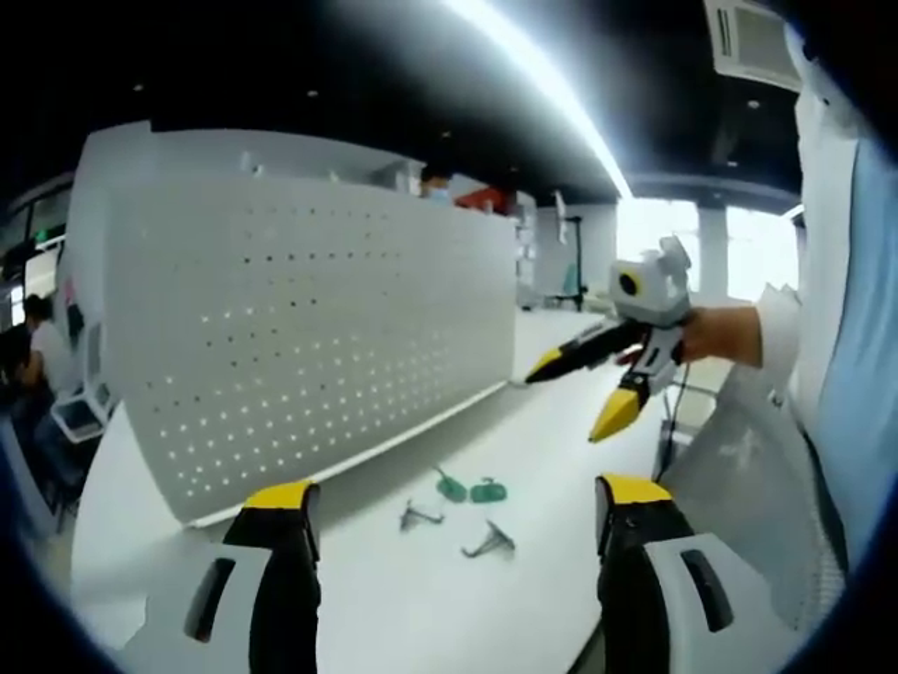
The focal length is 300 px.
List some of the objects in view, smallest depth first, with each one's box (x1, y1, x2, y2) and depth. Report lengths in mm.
- metal hook: [462, 520, 515, 559], 258 mm
- white pegboard: [107, 177, 515, 521], 268 mm
- metal hook: [400, 498, 445, 531], 297 mm
- green plastic object: [470, 477, 508, 504], 323 mm
- green plastic object: [435, 468, 467, 504], 331 mm

